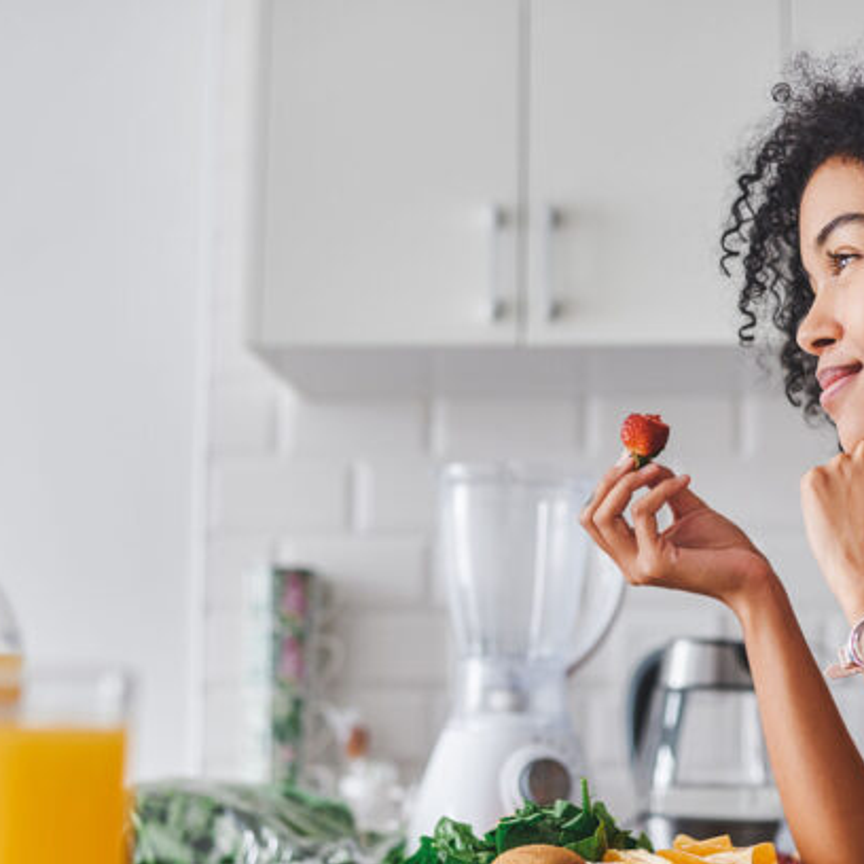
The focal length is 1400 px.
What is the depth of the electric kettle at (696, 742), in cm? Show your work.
Endpoints: (687, 636), (712, 837)
Physical size ≈ 30.7 cm
Apparent size = sqrt((712 - 687)^2 + (837 - 636)^2) = 203 px
Depth = focal length * physical size / apparent size = 1400 * 30.7 / 203 = 211.7 cm
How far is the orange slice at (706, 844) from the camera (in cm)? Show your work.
Endpoints: (671, 845), (732, 845)
Physical size ≈ 4.7 cm
Apparent size = 732 - 671 = 61 px
Depth = focal length * physical size / apparent size = 1400 * 4.7 / 61 = 107.9 cm
